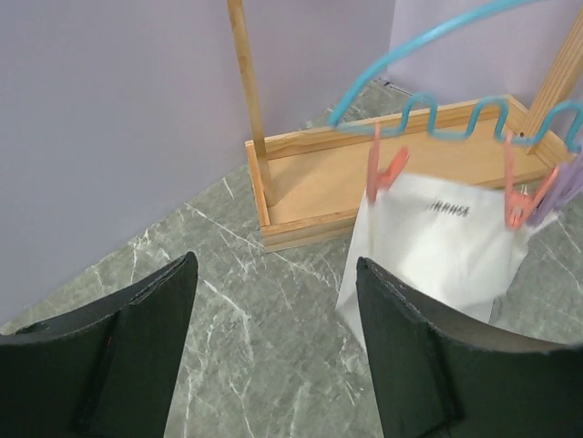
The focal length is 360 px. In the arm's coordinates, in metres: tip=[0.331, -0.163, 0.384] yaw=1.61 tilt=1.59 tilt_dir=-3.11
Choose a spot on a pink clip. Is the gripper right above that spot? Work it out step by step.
Pink clip: at (519, 205)
Where the gripper would land: (310, 433)
Gap right in the picture: about 0.178 m
Gap up in the picture: about 0.108 m
Picture right, in the arm's axes = (cos(yaw), sin(yaw)) = (cos(1.61), sin(1.61)) = (-0.039, 0.999)
Picture up, in the arm's axes = (-sin(yaw), cos(yaw)) = (-0.999, -0.039)
Move = gap right * picture right + gap up * picture up = 0.178 * (-0.039, 0.999) + 0.108 * (-0.999, -0.039) = (-0.115, 0.174) m
Target = tip + move = (0.331, -0.163) + (-0.115, 0.174) = (0.216, 0.011) m
Length of the move = sqrt((-0.115)^2 + 0.174^2) = 0.209 m
Lined up (within 0.02 m)? 0.209 >= 0.02, so no
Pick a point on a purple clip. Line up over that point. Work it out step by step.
Purple clip: at (567, 184)
Where the gripper would land: (310, 433)
Gap right in the picture: about 0.209 m
Gap up in the picture: about 0.112 m
Picture right, in the arm's axes = (cos(yaw), sin(yaw)) = (cos(1.61), sin(1.61)) = (-0.039, 0.999)
Picture up, in the arm's axes = (-sin(yaw), cos(yaw)) = (-0.999, -0.039)
Move = gap right * picture right + gap up * picture up = 0.209 * (-0.039, 0.999) + 0.112 * (-0.999, -0.039) = (-0.120, 0.204) m
Target = tip + move = (0.331, -0.163) + (-0.120, 0.204) = (0.211, 0.041) m
Length of the move = sqrt((-0.120)^2 + 0.204^2) = 0.237 m
Already lined up (within 0.02 m)? 0.237 >= 0.02, so no
